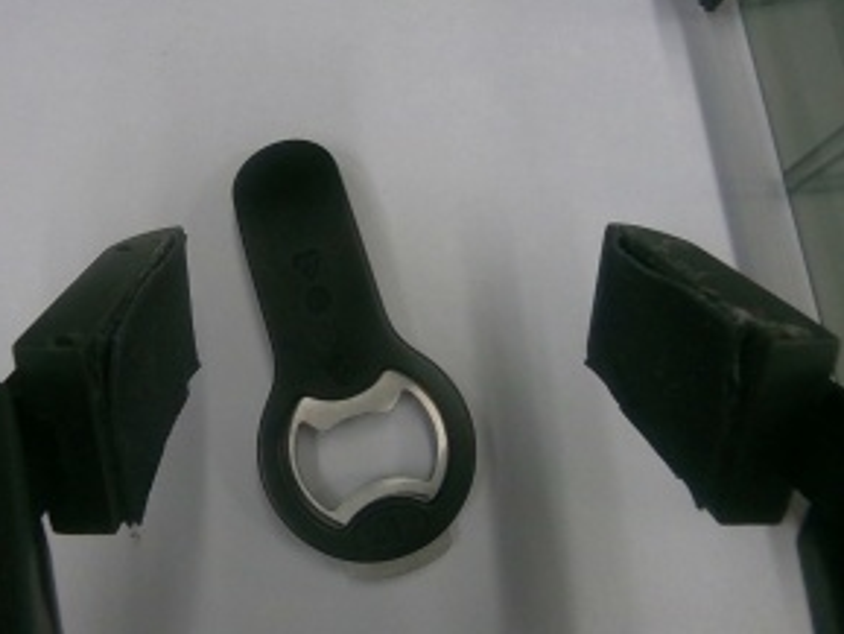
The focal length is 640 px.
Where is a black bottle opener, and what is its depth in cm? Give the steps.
Pixel: (348, 366)
Opposite edges: (234, 186), (415, 547)
Apparent size = √((415 − 234)² + (547 − 186)²) = 404 px
Real size ≈ 8.8 cm
Distance = focal length × real size ÷ apparent size = 640 × 8.8 ÷ 404 = 13.9 cm
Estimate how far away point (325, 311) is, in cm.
13.8
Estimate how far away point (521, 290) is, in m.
0.144
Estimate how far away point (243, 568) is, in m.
0.136
